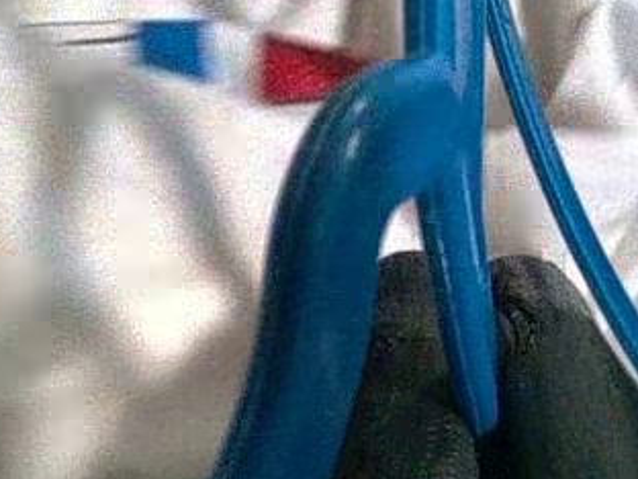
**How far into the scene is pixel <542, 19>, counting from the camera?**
6.9 inches

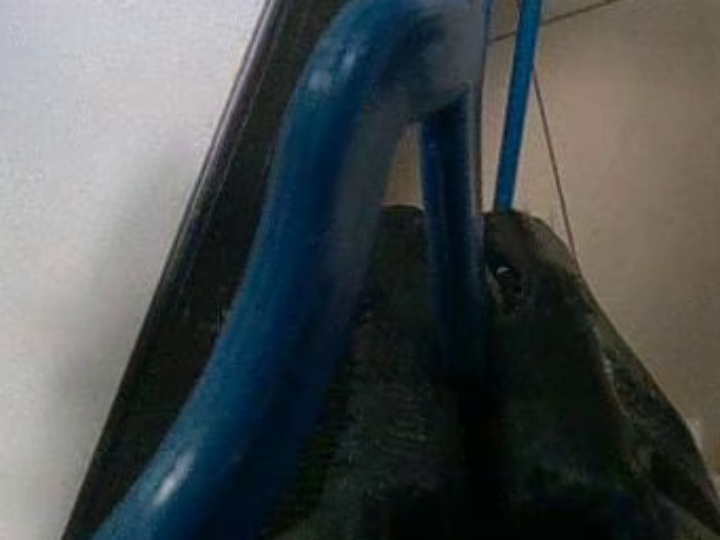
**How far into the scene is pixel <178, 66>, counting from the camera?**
4.9 inches

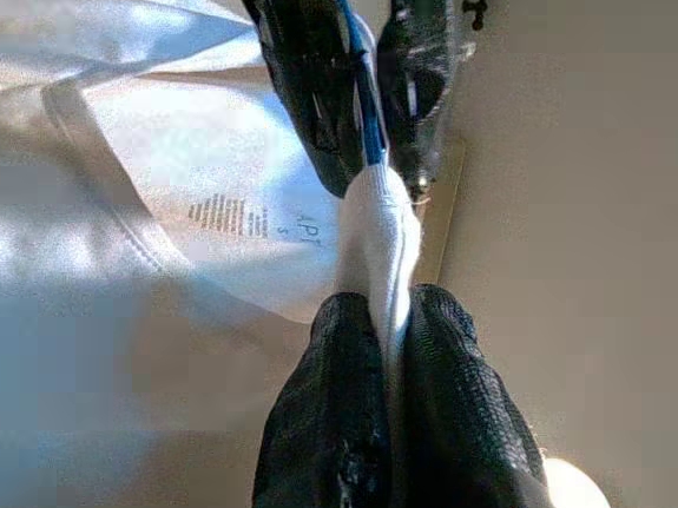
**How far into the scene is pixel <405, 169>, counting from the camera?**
4.2 inches

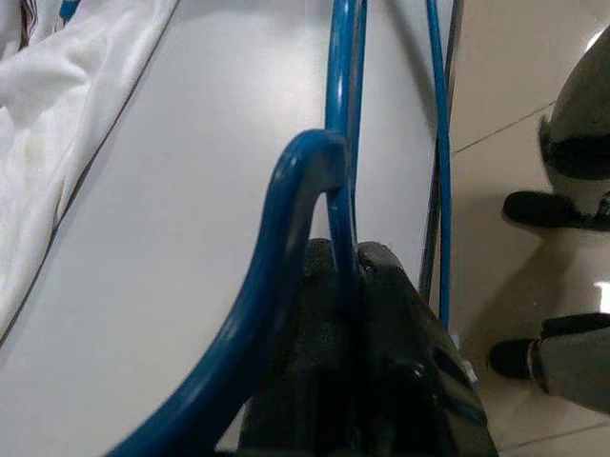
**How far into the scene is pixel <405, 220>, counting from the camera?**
5.6 inches

